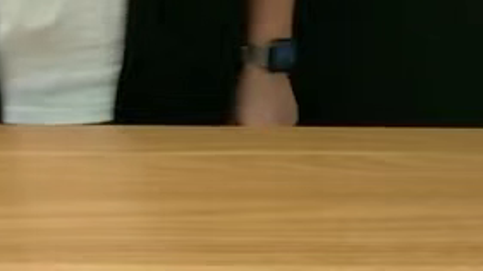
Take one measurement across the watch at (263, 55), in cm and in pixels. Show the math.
Physical span ≈ 5.5 cm
Endpoints: (243, 55), (296, 55)
Apparent span = 296 - 243 = 53 px
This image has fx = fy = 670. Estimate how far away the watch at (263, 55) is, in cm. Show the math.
Depth = focal length × physical span / apparent span = 670 × 5.5 / 53 = 69.5 cm
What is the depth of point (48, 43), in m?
0.647
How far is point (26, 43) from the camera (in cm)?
64.6
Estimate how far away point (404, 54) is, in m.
0.838
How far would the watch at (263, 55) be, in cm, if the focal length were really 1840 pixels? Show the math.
Depth = focal length × physical span / apparent span = 1840 × 5.5 / 53 = 190.9 cm
